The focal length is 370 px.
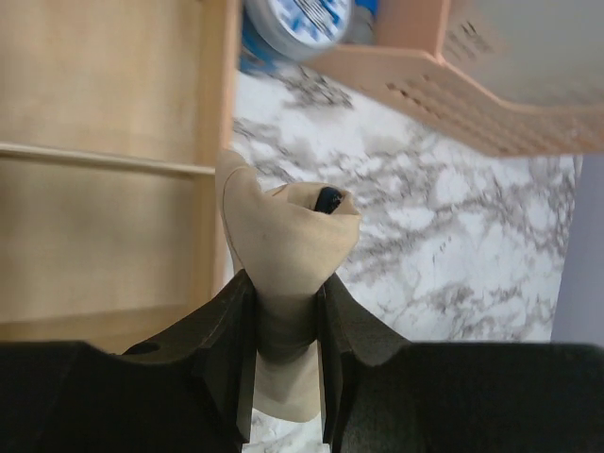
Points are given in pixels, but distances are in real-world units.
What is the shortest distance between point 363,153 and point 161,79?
7.20 inches

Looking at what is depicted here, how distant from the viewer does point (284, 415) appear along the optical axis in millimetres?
147

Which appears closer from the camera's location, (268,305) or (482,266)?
(268,305)

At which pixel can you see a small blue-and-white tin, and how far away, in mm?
(297, 19), 204 mm

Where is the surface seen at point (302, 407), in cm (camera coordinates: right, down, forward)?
(-0.1, 7.0, 14.6)

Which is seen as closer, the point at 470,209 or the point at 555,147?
the point at 555,147

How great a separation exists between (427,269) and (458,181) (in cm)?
11.0

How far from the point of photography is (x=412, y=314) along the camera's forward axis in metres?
0.41

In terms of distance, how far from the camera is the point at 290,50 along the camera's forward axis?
0.21 m

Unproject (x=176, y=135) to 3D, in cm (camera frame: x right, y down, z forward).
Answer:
(-8.2, -6.1, 23.7)

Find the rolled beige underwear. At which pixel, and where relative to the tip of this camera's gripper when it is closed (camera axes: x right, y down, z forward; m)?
(283, 231), offset (0.000, -0.019, -0.038)

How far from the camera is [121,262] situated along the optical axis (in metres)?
0.23

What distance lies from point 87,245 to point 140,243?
0.03 m

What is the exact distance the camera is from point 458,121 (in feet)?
1.18

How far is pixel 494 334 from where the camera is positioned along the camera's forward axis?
0.53 metres

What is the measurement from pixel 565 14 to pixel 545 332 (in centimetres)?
58.1

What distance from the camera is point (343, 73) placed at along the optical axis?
293 mm

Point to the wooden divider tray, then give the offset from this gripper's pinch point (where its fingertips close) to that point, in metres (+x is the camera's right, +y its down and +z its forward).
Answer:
(215, 94), offset (-0.046, -0.099, 0.067)

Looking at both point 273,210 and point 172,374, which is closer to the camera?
point 172,374

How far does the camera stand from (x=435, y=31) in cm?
24.8
